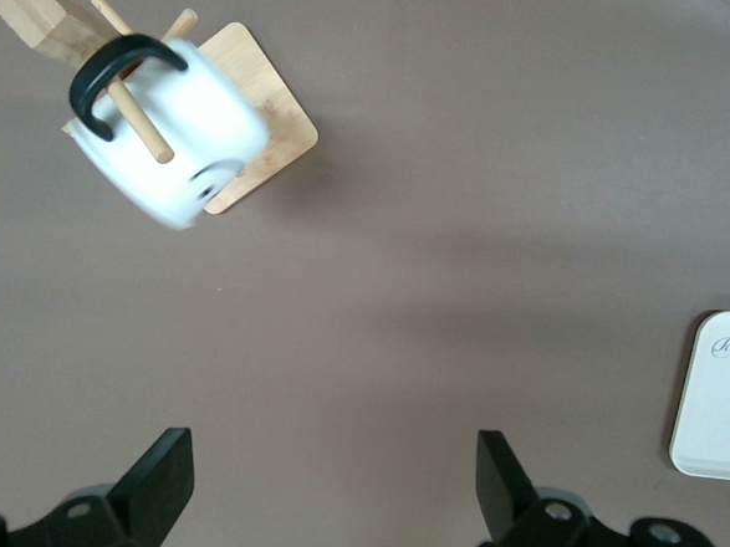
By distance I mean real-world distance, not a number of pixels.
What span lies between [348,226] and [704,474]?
22.21 inches

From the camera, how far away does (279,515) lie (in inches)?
25.05

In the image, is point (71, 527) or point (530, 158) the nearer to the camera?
point (71, 527)

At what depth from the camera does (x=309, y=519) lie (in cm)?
63.7

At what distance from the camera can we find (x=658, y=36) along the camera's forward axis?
1.802 ft

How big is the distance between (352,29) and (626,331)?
49.4cm

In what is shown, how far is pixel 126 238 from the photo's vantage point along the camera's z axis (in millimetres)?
580

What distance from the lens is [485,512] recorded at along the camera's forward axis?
0.137m

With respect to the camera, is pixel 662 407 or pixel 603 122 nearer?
pixel 603 122

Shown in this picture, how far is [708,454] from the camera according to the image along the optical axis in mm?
622

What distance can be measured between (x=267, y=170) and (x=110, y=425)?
0.386 metres

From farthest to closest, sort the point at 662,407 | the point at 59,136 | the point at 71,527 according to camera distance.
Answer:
the point at 662,407 → the point at 59,136 → the point at 71,527

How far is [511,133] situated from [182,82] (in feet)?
1.322

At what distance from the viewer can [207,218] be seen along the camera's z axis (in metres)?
0.578

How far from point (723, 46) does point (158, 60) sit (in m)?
0.616

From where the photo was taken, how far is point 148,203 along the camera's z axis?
0.951 ft

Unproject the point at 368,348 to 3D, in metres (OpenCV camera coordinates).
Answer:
(0.005, 0.094, 0.602)

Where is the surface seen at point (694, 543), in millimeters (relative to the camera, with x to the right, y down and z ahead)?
(63, 52, 92)

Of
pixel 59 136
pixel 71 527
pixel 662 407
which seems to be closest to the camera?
pixel 71 527

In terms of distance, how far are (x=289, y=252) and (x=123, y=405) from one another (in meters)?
0.292

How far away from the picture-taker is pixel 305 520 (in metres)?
0.637

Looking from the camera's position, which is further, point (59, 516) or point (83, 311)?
point (83, 311)

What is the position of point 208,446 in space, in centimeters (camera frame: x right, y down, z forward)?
(-20.3, 22.4, 62.1)
